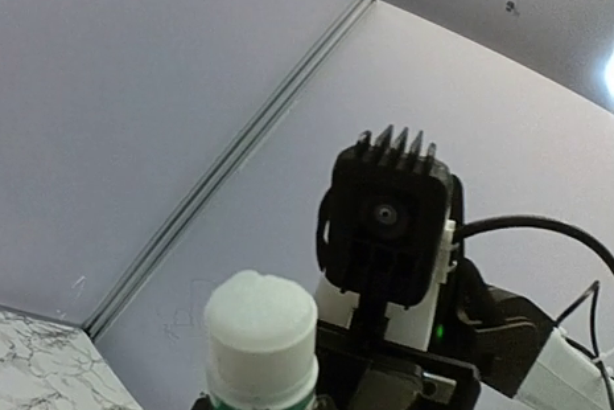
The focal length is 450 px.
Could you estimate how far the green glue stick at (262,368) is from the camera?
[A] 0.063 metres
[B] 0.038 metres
A
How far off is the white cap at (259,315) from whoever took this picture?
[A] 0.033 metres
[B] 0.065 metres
B
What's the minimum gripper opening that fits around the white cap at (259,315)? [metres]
0.016 metres
